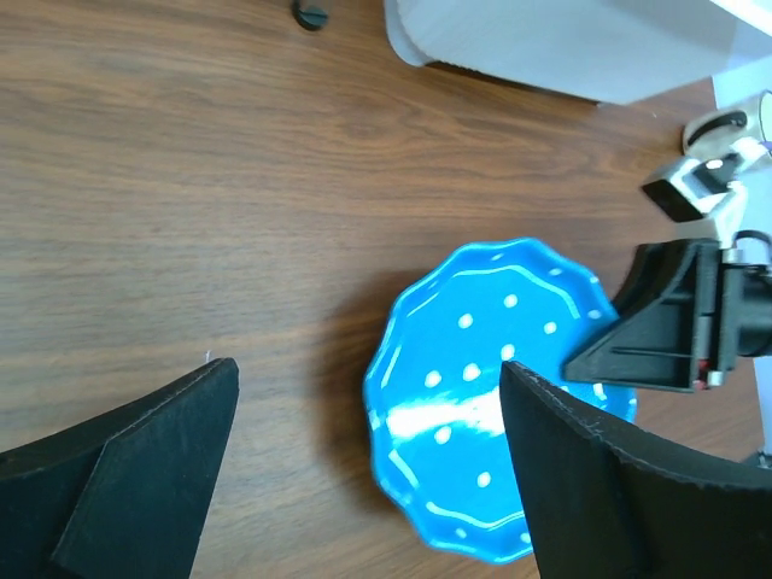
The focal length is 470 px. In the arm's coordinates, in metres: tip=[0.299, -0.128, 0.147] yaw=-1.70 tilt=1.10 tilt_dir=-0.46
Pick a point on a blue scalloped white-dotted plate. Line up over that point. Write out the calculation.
Blue scalloped white-dotted plate: pixel (513, 300)
Where the gripper would land: (247, 371)
Gap right in the image ≈ 0.157 m
Gap up in the image ≈ 0.046 m
Image right, in the arm's axes = (cos(yaw), sin(yaw)) = (cos(-1.70), sin(-1.70)) = (-0.129, -0.992)
Image up, in the arm's axes = (-sin(yaw), cos(yaw)) = (0.992, -0.129)
Move = gap right × image right + gap up × image up = 0.157 × (-0.129, -0.992) + 0.046 × (0.992, -0.129) = (0.025, -0.162) m
Target = tip + move = (0.299, -0.128) + (0.025, -0.162) = (0.324, -0.290) m
Distance to move = √(0.025² + (-0.162)²) = 0.164 m
Lined up to begin with (within 0.02 m)? 0.164 ≥ 0.02, so no
